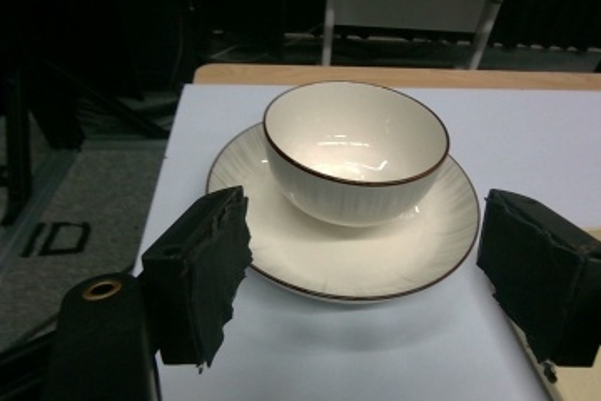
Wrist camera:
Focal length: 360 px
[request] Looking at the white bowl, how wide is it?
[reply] I'd estimate 10.9 cm.
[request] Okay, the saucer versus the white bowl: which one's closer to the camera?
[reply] The saucer is nearer.
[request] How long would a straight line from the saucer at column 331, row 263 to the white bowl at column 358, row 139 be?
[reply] I get 10.9 cm.
